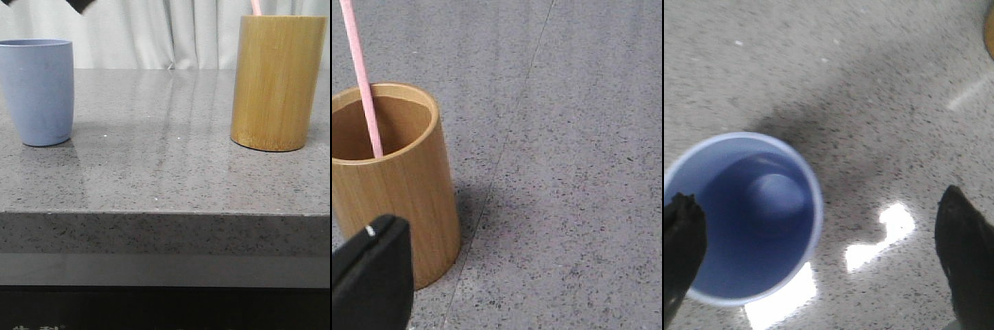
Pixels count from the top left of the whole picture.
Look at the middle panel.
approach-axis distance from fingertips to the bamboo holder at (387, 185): 5.6 inches
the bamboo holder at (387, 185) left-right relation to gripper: left
